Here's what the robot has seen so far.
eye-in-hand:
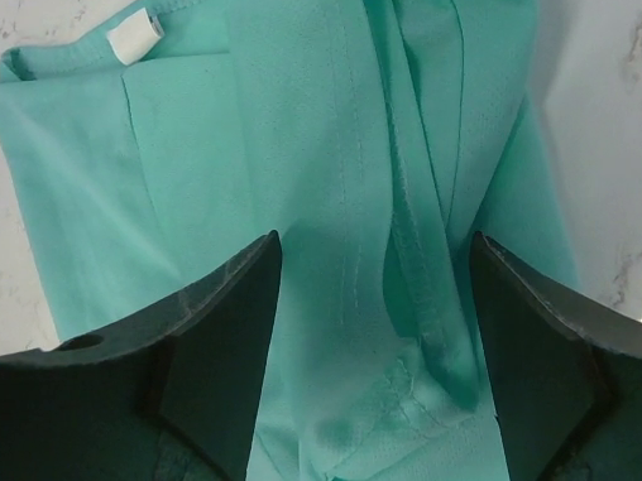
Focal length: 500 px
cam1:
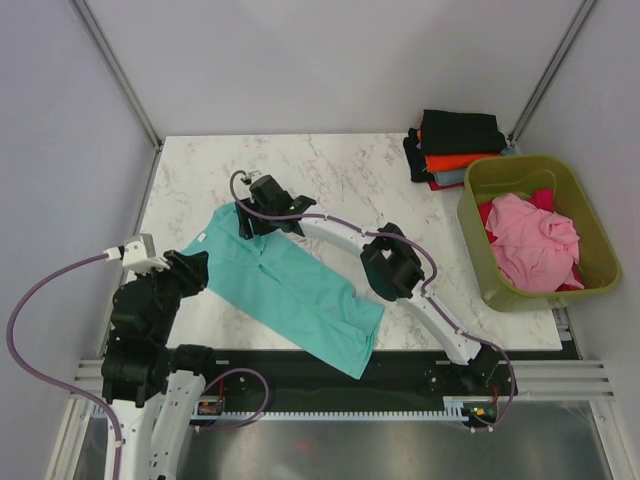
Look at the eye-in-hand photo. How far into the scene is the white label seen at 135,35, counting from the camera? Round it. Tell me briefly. Close to 8 inches.
